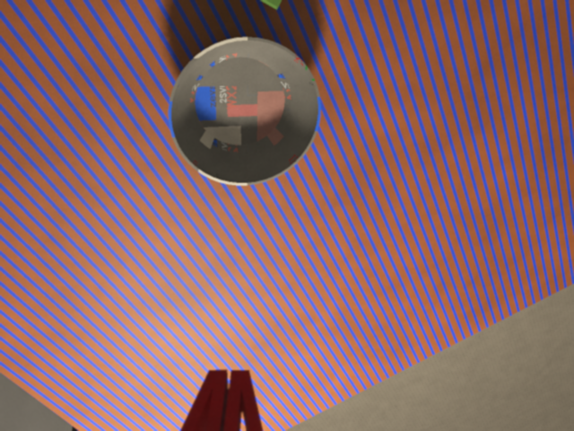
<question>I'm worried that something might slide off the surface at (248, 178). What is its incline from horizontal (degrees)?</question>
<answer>69 deg</answer>
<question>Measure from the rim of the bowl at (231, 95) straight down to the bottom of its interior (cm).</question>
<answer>2.9 centimeters</answer>
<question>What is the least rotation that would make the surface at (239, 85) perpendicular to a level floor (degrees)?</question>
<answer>90 deg</answer>
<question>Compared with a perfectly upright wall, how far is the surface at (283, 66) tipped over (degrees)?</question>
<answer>35 deg</answer>
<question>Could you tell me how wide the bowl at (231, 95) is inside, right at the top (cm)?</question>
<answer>9.8 centimeters</answer>
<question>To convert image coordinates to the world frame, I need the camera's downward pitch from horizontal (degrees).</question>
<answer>56 deg</answer>
